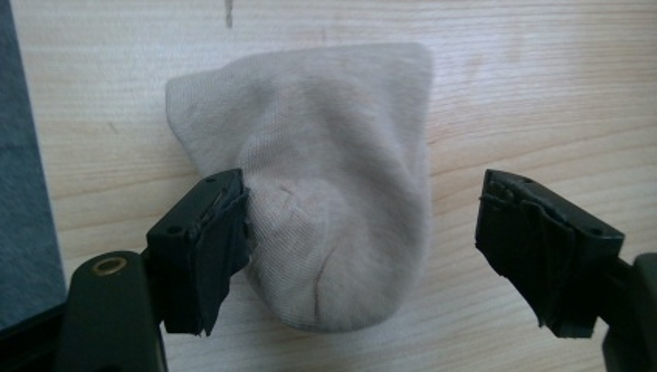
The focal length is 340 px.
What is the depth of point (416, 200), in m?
0.094
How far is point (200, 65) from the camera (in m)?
0.122
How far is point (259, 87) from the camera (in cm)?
8.9
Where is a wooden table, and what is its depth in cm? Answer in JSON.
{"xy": [541, 93], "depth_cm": 14.5}
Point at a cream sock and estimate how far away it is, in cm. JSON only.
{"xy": [318, 169], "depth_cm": 9.3}
